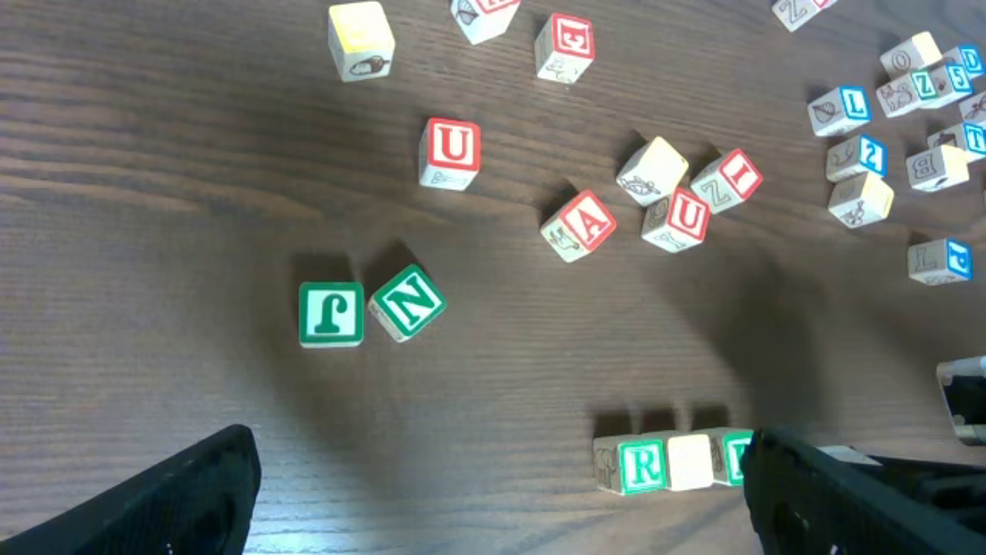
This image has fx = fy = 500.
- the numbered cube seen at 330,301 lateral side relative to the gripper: Left.
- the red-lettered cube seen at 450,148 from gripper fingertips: 8.6 in.
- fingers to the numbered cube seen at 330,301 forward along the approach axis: 5.7 in.
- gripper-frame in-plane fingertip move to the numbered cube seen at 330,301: Left by 3.2 in; down by 1.8 in.
